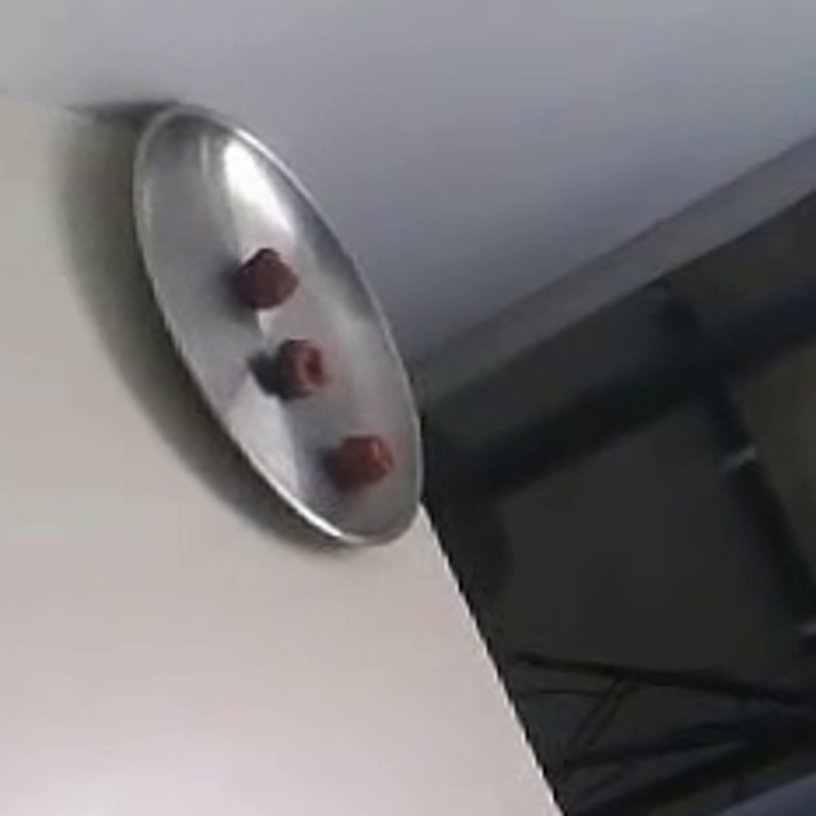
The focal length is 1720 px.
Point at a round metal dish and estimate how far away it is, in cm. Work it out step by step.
Position in the image: (218, 197)
Opposite edges: (153, 121), (398, 529)
Span in the image = sqrt((398 - 153)^2 + (529 - 121)^2) = 476 px
Actual span: about 20.3 cm
Distance from the camera = focal length * actual span / span in the image = 1720 * 20.3 / 476 = 73.4 cm
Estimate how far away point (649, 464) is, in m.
3.584
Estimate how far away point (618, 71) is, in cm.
97.9
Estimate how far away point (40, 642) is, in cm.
54.3
